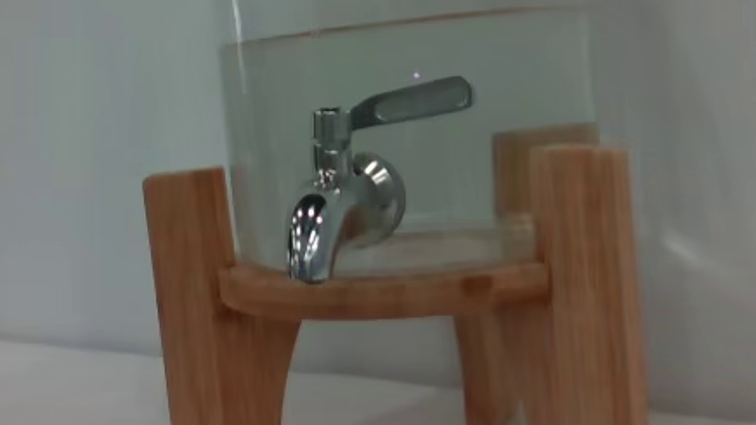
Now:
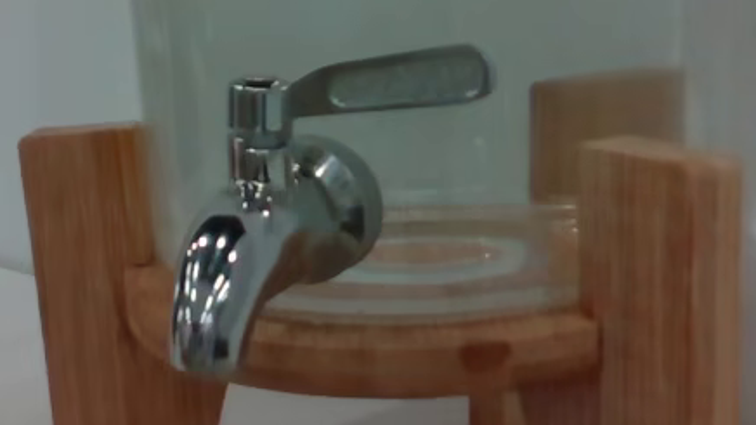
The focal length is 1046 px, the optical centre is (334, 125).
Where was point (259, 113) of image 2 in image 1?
[331, 128]
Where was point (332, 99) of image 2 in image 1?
[377, 116]
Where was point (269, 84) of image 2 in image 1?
[337, 109]
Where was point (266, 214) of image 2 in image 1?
[338, 191]
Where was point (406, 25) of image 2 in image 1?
[414, 77]
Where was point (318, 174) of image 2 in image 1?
[366, 171]
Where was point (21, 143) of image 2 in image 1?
[145, 181]
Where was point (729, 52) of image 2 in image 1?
[633, 111]
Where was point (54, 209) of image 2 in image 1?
[167, 227]
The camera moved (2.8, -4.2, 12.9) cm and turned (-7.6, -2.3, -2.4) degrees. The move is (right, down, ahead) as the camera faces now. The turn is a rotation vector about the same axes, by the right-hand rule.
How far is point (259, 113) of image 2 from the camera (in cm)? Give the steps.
Same point in image 1: (331, 128)
Lens distortion: small
Without the rotation = (331, 128) rotated by (7.6, 2.3, 2.4) degrees = (376, -11)
Shift in y = -11 − 113 = -124 px
Pixels from centre = -11 − 125 = -136 px
Depth = (focal length × move down − pixels from centre × move ahead) / shift = (1046 × (-4.2) − (-136) × 12.9) / (-124) = (-4393.2 − (-1754.4)) / (-124) = -2638.8 / (-124) = 21.3 cm
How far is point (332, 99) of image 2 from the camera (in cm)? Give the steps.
Same point in image 1: (377, 116)
Lens distortion: small
Without the rotation = (377, 116) rotated by (7.6, 2.3, 2.4) degrees = (423, -21)
Shift in y = -21 − 99 = -120 px
Pixels from centre = -21 − 125 = -146 px
Depth = (focal length × move down − pixels from centre × move ahead) / shift = (1046 × (-4.2) − (-146) × 12.9) / (-120) = (-4393.2 − (-1883.4)) / (-120) = -2509.8 / (-120) = 20.9 cm
